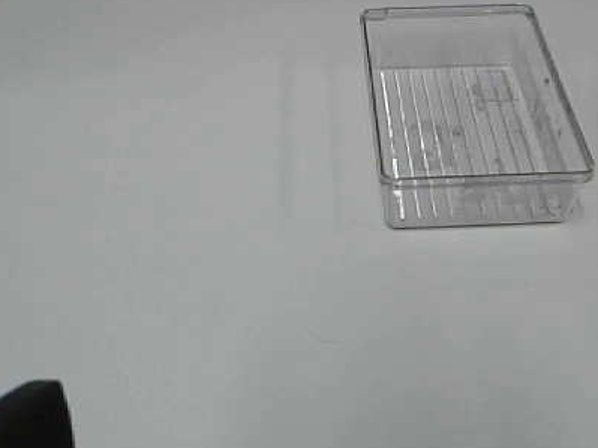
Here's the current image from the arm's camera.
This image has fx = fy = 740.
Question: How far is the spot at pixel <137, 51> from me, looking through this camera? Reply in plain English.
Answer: The camera's distance to the spot at pixel <137, 51> comes out to 0.618 metres.

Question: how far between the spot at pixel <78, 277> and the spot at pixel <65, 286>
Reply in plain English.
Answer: Taking depth into account, the spot at pixel <78, 277> and the spot at pixel <65, 286> are 0.009 metres apart.

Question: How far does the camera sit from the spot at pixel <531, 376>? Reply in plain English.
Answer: Along the camera's viewing axis, the spot at pixel <531, 376> is 0.399 metres out.

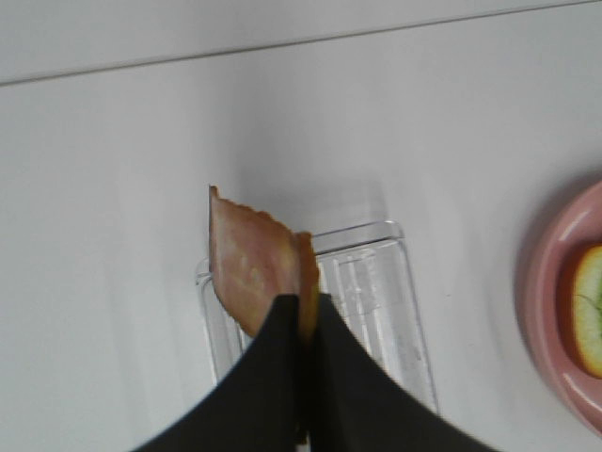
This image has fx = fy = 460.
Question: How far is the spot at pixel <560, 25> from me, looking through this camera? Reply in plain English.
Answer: The camera's distance to the spot at pixel <560, 25> comes out to 0.363 metres.

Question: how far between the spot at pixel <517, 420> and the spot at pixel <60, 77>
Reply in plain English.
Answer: Taking depth into account, the spot at pixel <517, 420> and the spot at pixel <60, 77> are 0.408 metres apart.

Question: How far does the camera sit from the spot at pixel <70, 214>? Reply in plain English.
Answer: Along the camera's viewing axis, the spot at pixel <70, 214> is 0.317 metres out.

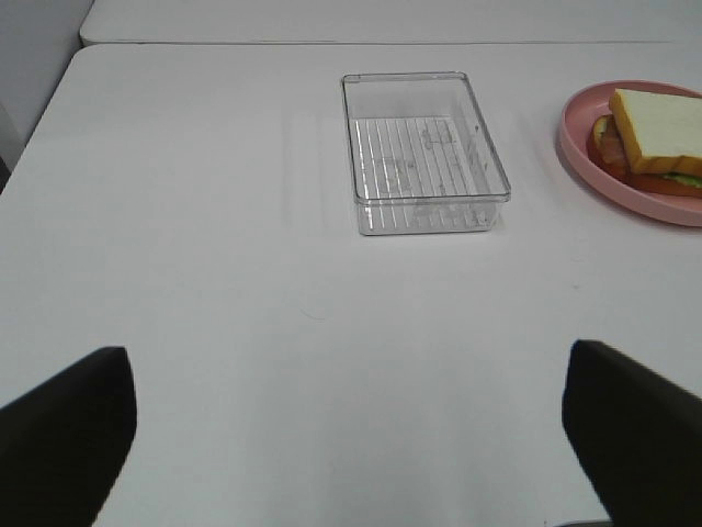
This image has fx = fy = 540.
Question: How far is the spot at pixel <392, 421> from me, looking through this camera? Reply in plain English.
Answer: The camera's distance to the spot at pixel <392, 421> comes out to 0.368 metres.

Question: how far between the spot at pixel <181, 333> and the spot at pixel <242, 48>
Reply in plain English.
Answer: Taking depth into account, the spot at pixel <181, 333> and the spot at pixel <242, 48> are 0.415 metres apart.

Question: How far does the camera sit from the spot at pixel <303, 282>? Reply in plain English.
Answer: Along the camera's viewing axis, the spot at pixel <303, 282> is 0.445 metres out.

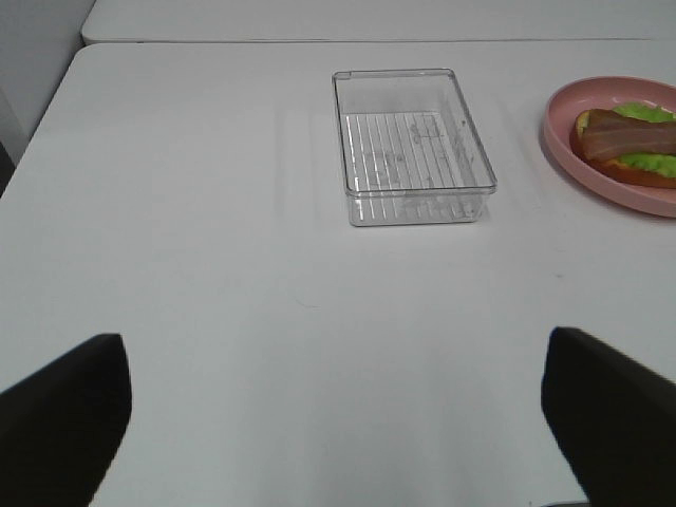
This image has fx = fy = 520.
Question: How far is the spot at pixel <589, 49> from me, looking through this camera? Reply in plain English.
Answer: The camera's distance to the spot at pixel <589, 49> comes out to 0.698 metres.

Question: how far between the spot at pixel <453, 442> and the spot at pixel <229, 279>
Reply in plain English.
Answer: Taking depth into account, the spot at pixel <453, 442> and the spot at pixel <229, 279> are 0.214 metres apart.

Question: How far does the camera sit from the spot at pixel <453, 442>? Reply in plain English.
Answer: Along the camera's viewing axis, the spot at pixel <453, 442> is 0.352 metres out.

